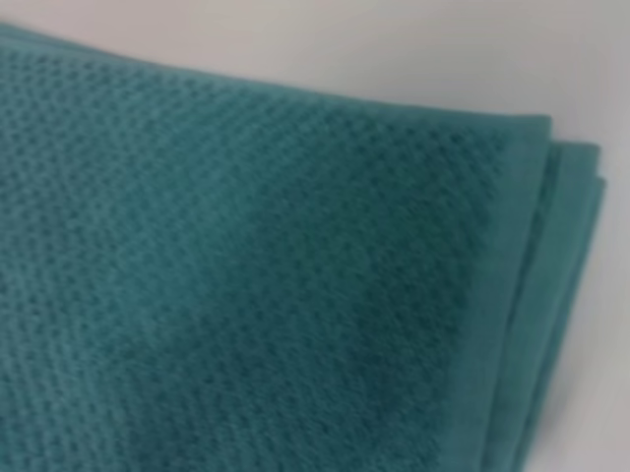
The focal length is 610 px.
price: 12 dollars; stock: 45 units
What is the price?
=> 12 dollars
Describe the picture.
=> A slightly blurry close-up shows a folded teal towel with a dimpled texture and smooth hemmed edges on a whitish surface.
Please tell me the depth of the point at [239, 69] as seen from the camera. No need to be exact. Tell me briefly.
=> Looks like 26 cm.
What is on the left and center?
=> It is a folded teal cloth with a textured weave, like a towel.
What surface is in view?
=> A plain whitish surface.
